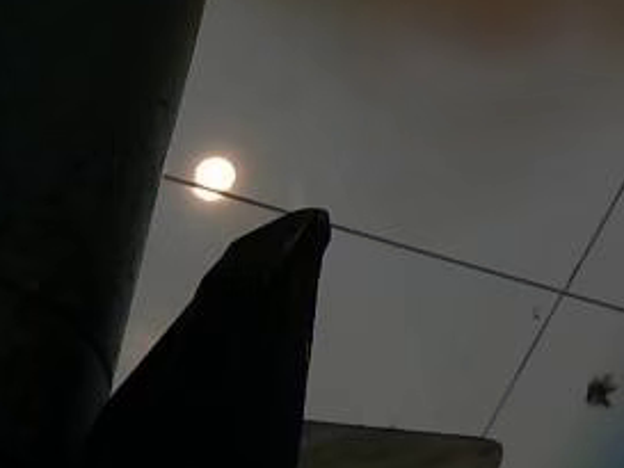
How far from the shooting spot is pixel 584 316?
0.830 metres

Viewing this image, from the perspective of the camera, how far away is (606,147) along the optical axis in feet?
2.437

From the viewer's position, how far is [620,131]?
73.6cm

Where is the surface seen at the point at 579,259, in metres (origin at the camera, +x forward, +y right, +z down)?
(0.797, 0.234, 0.023)

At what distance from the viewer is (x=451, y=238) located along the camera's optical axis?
0.769m

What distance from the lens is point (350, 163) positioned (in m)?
0.721

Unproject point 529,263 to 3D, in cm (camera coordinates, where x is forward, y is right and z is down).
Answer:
(79.3, 18.7, 2.6)

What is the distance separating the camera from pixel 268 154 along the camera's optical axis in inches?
27.90

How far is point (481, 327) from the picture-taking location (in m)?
0.821

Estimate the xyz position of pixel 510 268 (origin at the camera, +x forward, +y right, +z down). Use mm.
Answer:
(793, 171, 29)

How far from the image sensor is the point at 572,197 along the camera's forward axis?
0.764 meters

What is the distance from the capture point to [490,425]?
2.881ft
